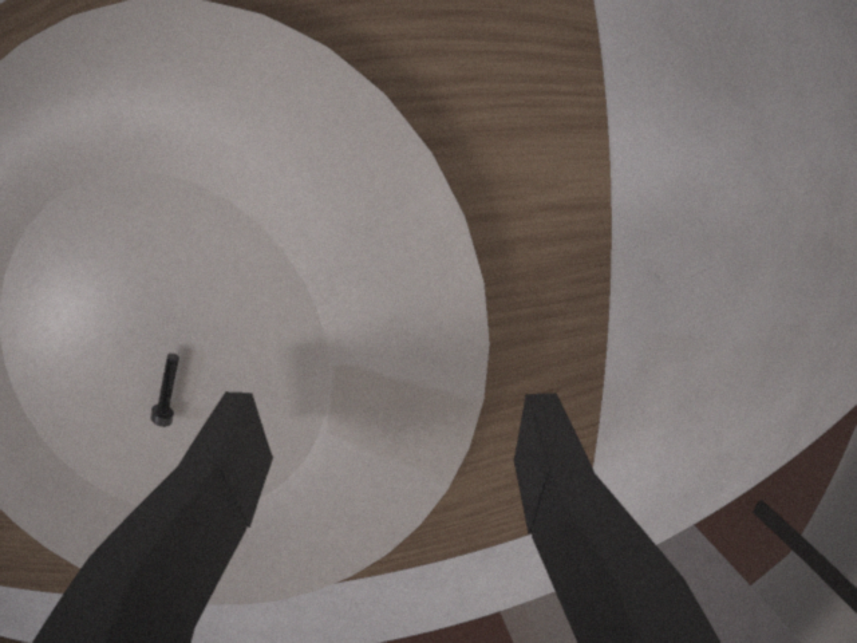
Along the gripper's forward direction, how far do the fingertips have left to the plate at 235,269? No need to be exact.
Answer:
2 cm along the approach axis.
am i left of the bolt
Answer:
nope
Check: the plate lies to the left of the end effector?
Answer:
yep
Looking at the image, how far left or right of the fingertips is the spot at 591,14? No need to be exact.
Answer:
From here, 6 cm right.
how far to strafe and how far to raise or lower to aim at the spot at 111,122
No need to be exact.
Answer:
Correction is 7 cm left and 8 cm up.
